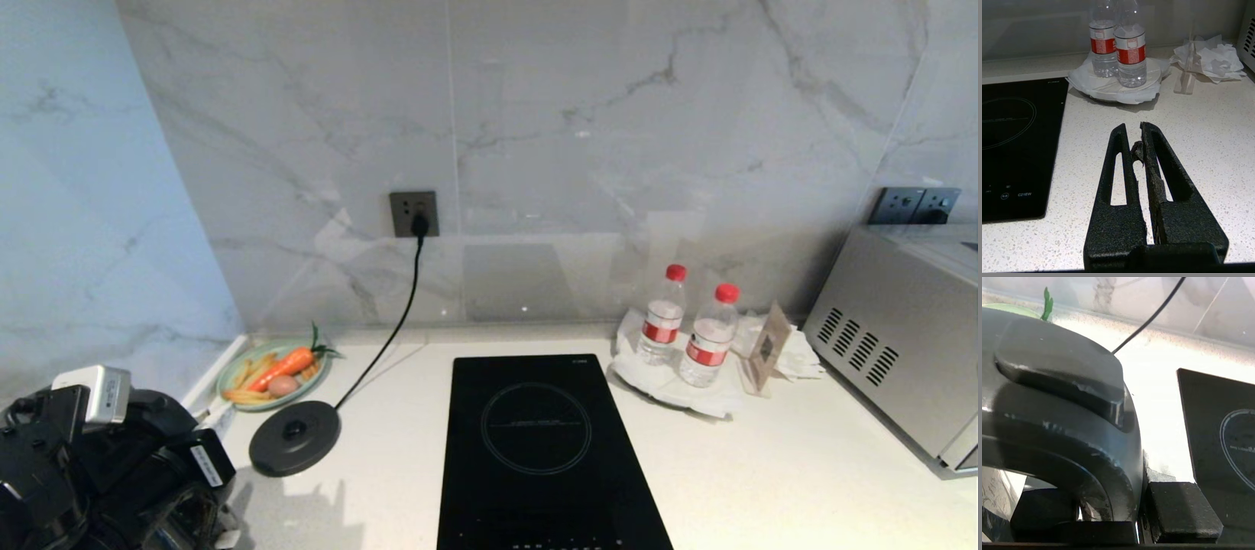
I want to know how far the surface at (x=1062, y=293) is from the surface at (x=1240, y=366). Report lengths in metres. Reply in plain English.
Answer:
Somewhere around 0.440 metres.
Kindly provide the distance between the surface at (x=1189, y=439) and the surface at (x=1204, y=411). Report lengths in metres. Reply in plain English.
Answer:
~0.081 metres
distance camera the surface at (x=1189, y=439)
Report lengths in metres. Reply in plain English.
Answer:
Depth: 0.475 metres.
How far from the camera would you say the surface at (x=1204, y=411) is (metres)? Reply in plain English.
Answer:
About 0.524 metres.
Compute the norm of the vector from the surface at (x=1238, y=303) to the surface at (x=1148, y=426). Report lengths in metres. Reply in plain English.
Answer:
roughly 0.302 metres
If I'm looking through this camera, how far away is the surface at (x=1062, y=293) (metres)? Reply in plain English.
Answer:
About 0.471 metres from the camera.
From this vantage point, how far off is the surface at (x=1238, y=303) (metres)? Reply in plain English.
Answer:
Roughly 0.520 metres.
